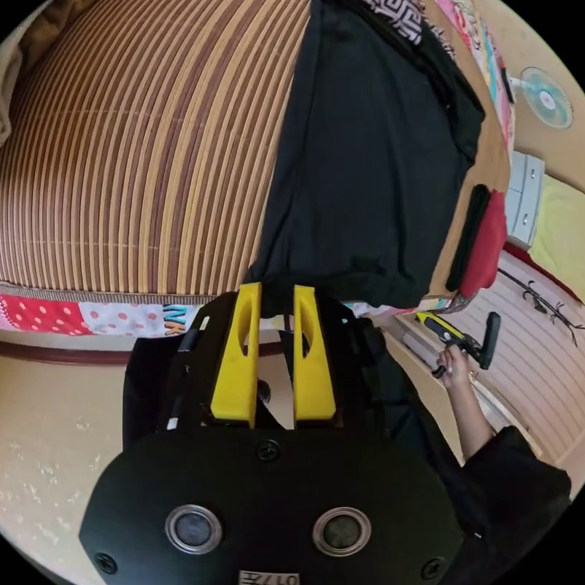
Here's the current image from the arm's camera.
Could you work out the distance between the spot at <320, 360> and the spot at <103, 261> (inches)? A rough figure will do.
=> 7
Along the camera's depth axis, how much farther is the spot at <320, 203> than the spot at <103, 261> (inches)? A rough figure will do.
=> 3
If I drew a straight line from the spot at <402, 260> to the spot at <201, 152>, how long would it be (inches)? A rough figure will do.
=> 13
Find the distance between the spot at <320, 203> and the spot at <151, 443>. (in inches) A rough figure will do.
=> 9
Which is at a greater distance from the camera, the spot at <402, 260> or the spot at <151, 443>?
=> spot at <402, 260>
Does the spot at <320, 360> sit beyond the 2 inches mark from the camera? Write 1 for yes and 0 for no.
=> 1
What's the distance from my viewpoint to the spot at <287, 133> (inches)? A rough figure will do.
=> 6
The spot at <201, 152> — depth (inches)? A rough figure will do.
=> 5
